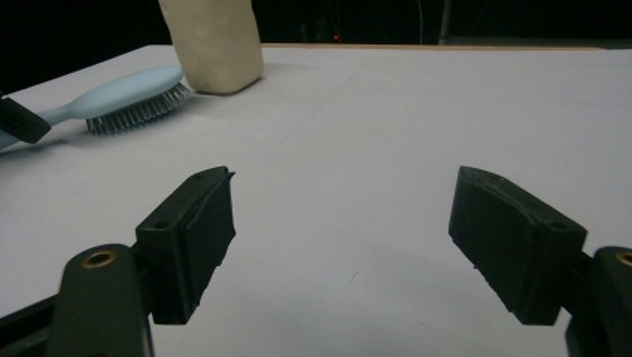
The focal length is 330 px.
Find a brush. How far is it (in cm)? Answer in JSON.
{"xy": [128, 101], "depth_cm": 31.9}
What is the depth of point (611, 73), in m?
0.320
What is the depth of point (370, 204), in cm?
19.9
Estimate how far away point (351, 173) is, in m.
0.228
